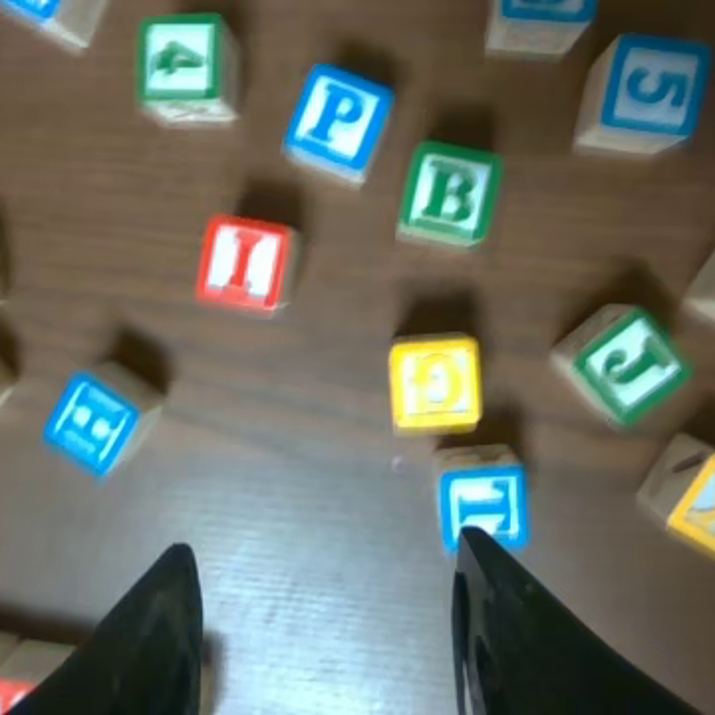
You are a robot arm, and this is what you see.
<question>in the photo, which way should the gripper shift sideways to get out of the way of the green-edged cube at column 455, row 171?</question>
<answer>left</answer>
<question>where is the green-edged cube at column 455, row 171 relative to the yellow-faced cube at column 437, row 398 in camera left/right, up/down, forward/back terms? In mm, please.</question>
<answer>right by 4 mm, up by 78 mm and back by 9 mm</answer>
